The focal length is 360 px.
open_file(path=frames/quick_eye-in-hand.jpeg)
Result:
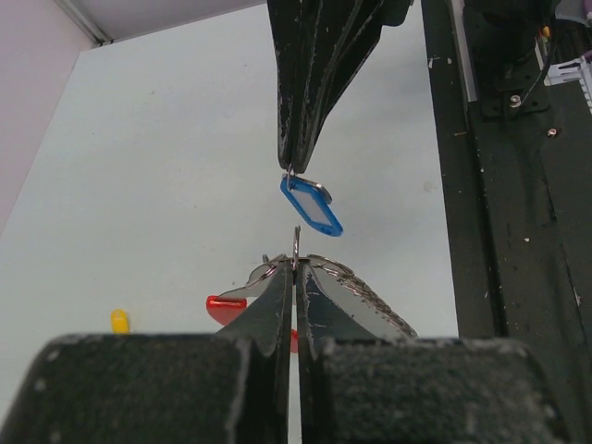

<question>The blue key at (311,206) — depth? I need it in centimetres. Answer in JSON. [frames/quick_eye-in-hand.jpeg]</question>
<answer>{"result_cm": 17.0}</answer>
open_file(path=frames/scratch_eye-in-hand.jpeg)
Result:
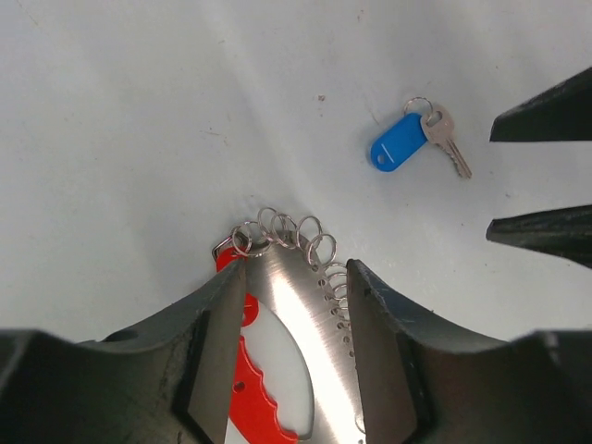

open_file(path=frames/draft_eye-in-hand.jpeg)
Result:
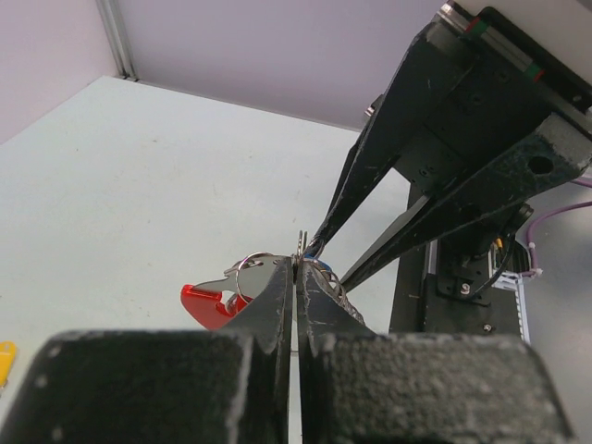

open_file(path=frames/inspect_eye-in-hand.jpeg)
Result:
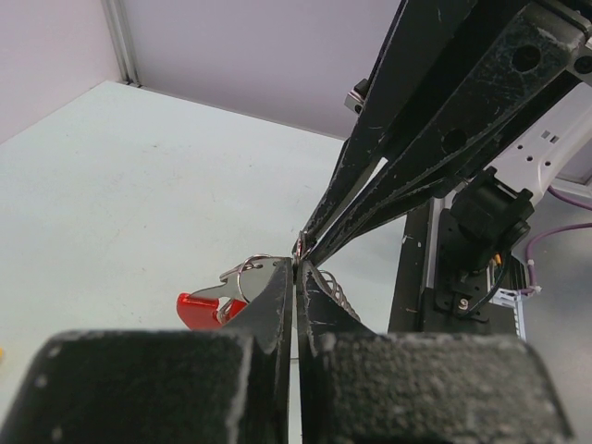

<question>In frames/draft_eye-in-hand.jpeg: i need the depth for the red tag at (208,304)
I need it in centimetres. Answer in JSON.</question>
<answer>{"result_cm": 18.8}</answer>
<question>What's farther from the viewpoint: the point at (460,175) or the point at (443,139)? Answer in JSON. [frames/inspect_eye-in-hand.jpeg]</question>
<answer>{"result": "point at (460,175)"}</answer>
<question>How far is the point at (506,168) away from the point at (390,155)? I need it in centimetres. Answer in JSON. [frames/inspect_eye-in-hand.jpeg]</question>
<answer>{"result_cm": 34.5}</answer>
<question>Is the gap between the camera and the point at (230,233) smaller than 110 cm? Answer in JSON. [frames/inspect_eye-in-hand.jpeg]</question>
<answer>{"result": true}</answer>
